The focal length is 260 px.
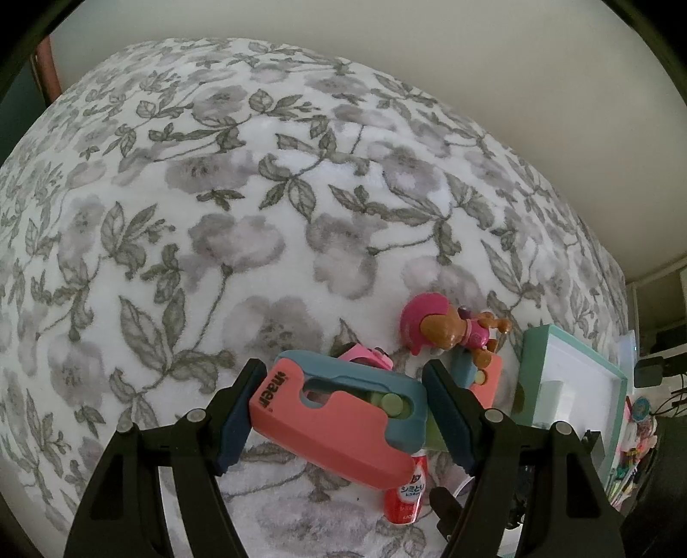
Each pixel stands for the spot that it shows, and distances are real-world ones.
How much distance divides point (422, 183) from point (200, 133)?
210 mm

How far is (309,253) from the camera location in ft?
0.577

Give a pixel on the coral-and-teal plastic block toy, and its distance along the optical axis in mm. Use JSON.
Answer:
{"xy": [339, 423], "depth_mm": 90}

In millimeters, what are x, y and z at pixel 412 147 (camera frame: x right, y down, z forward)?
(70, -148, 229)

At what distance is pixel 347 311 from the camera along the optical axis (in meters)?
0.171

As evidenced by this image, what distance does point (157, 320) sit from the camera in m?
0.140

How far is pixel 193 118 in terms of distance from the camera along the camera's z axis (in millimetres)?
189

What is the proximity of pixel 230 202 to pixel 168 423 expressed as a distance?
15.7 cm

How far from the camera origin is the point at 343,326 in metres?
0.168

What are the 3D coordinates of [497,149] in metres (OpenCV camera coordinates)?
(0.213, -0.201, 0.277)

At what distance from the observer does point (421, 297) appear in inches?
6.19

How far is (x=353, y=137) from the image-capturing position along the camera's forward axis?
214 millimetres

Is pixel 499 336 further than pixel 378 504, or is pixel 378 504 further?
pixel 499 336

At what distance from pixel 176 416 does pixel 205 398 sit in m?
0.026

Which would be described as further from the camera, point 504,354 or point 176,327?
point 504,354

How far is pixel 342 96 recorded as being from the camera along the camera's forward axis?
0.236 meters

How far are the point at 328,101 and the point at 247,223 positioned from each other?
17.6 centimetres

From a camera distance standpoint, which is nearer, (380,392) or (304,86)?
(380,392)

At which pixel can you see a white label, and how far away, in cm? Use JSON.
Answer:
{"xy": [405, 498], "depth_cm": 12.7}
